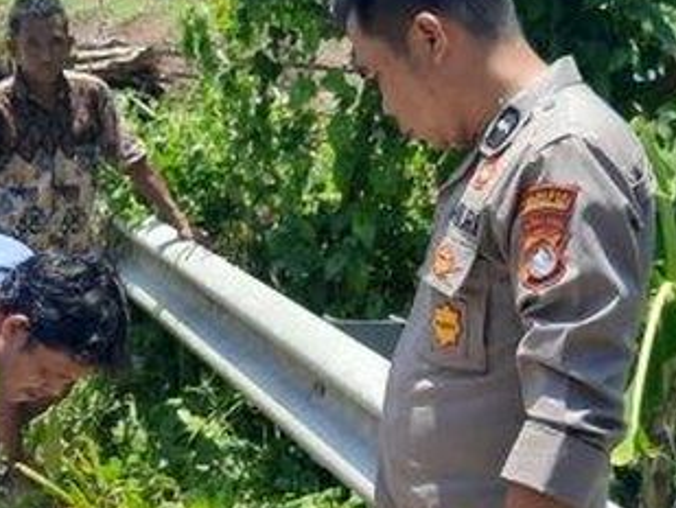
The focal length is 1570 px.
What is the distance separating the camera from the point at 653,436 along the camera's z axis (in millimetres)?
4829

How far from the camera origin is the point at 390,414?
8.23 ft

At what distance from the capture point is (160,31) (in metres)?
14.4

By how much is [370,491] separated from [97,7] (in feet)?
41.4

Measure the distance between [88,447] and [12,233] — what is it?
0.79 metres

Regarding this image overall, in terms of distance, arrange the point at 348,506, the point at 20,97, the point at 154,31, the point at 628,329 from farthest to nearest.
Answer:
1. the point at 154,31
2. the point at 20,97
3. the point at 348,506
4. the point at 628,329

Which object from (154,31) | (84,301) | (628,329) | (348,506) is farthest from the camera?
(154,31)

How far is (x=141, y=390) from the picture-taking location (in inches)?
218

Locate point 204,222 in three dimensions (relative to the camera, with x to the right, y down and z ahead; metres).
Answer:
(-0.50, -0.12, 5.90)

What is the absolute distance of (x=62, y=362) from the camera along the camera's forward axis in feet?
8.69

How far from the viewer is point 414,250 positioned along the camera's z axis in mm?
5624

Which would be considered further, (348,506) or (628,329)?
(348,506)

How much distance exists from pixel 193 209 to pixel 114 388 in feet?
2.62

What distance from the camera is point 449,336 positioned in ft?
7.75

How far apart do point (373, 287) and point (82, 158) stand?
1127 millimetres

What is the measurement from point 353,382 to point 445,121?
129cm

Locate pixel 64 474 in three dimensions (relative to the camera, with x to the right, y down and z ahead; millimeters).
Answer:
(-906, 729, 5124)

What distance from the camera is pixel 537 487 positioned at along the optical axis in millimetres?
2153

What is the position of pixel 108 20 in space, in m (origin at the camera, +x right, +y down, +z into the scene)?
(-2.19, -2.22, 14.97)

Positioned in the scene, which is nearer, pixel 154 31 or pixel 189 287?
pixel 189 287

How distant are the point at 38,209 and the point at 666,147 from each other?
2150 mm

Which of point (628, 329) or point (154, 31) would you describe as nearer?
point (628, 329)

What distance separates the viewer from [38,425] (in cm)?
533
